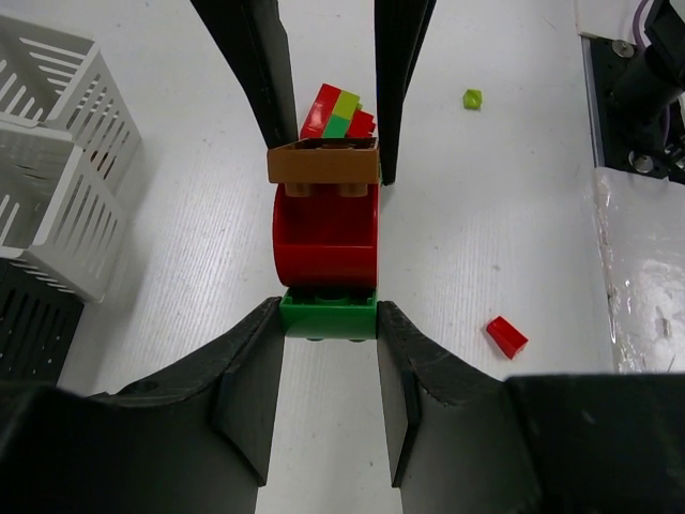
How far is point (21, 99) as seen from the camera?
0.332 m

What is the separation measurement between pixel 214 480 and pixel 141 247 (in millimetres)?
321

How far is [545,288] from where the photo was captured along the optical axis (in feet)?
1.306

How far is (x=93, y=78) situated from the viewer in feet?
0.964

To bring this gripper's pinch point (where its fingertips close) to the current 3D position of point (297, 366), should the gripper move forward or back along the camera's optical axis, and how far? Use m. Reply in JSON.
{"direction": "forward", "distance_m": 0.186}

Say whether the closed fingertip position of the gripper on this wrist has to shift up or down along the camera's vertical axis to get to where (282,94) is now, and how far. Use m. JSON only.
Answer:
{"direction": "up", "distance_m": 0.070}

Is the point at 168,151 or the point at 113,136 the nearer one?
the point at 113,136

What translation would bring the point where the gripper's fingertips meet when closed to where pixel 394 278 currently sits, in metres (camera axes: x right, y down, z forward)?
(0.050, -0.002, 0.227)

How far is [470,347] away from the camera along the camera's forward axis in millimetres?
365

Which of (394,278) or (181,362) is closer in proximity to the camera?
(181,362)

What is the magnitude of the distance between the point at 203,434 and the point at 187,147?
37.4cm

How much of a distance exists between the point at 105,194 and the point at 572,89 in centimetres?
51.6

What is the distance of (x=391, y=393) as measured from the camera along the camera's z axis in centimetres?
10.2

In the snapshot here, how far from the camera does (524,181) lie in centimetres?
44.0

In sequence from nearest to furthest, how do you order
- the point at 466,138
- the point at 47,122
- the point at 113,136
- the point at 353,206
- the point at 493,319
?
the point at 353,206
the point at 47,122
the point at 113,136
the point at 493,319
the point at 466,138

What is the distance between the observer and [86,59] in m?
0.282

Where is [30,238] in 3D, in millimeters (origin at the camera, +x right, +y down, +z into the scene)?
(-255, -20, 335)

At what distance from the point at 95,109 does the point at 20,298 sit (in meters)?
0.147

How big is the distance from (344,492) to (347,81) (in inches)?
15.39

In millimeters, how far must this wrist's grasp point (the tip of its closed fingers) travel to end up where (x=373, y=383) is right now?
210

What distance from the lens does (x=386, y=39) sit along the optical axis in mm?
116

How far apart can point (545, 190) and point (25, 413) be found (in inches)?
18.85

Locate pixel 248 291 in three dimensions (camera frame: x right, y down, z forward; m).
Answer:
(-0.081, 0.024, 0.351)

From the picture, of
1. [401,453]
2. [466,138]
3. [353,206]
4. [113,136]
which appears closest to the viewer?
[401,453]

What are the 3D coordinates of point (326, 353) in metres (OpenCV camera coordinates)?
(-0.015, 0.074, 0.343)

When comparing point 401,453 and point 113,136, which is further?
point 113,136

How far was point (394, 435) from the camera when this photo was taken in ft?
0.314
